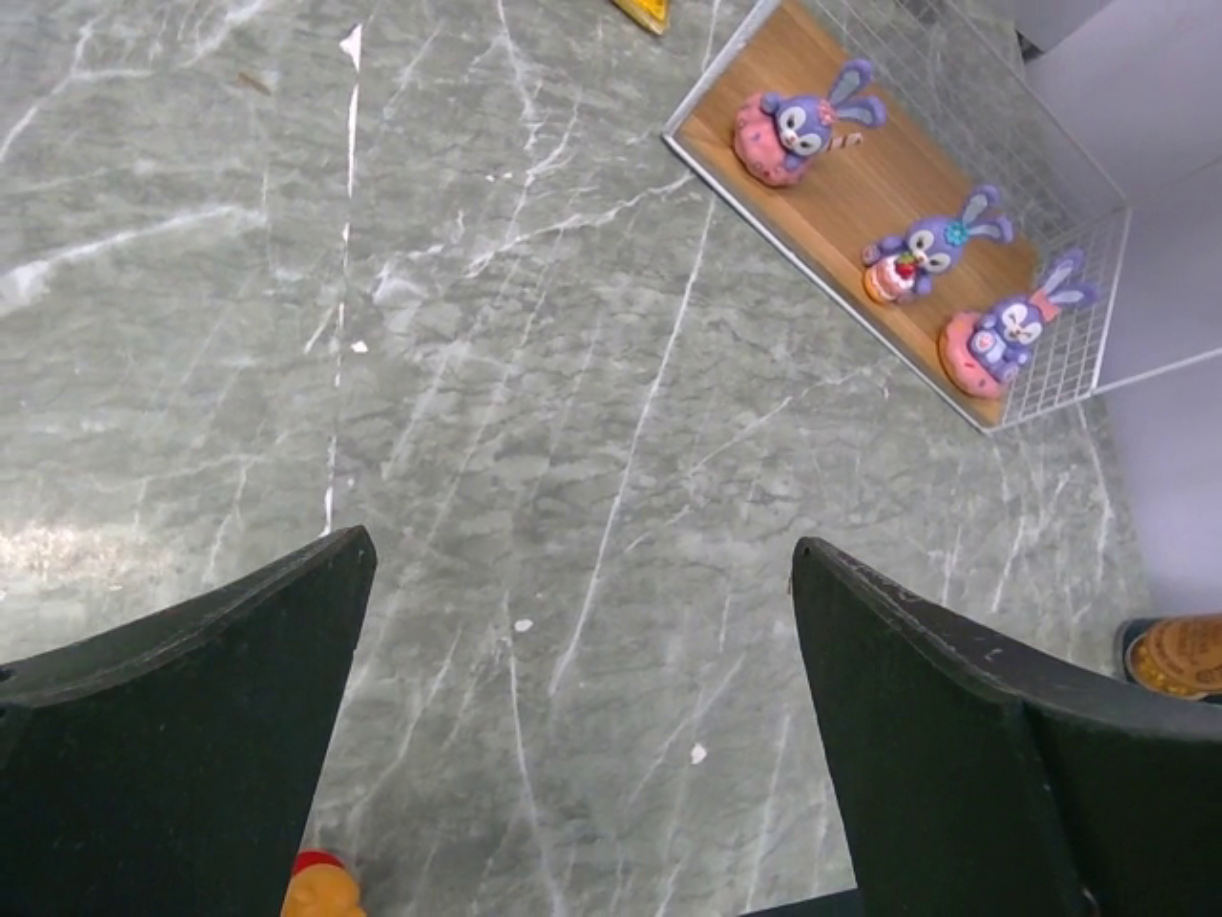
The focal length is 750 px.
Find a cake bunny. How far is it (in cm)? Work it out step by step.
Position in the image: (783, 132)
Edges: (735, 151), (881, 102)
Span in the image = sqrt((881 - 735)**2 + (151 - 102)**2) = 154 px
Physical span ~ 8.5 cm
Distance from the camera = focal length * physical span / span in the image = 750 * 8.5 / 154 = 41.4 cm
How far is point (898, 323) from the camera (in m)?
0.490
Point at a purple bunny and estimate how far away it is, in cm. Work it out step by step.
Position in the image: (905, 266)
Edges: (920, 219), (948, 270)
Span in the image = sqrt((948 - 920)**2 + (270 - 219)**2) = 58 px
Physical span ~ 3.5 cm
Distance from the camera = focal length * physical span / span in the image = 750 * 3.5 / 58 = 45.3 cm
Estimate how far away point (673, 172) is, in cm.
44.8
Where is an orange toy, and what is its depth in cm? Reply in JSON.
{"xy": [325, 889], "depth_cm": 23.4}
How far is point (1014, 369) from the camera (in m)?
0.483
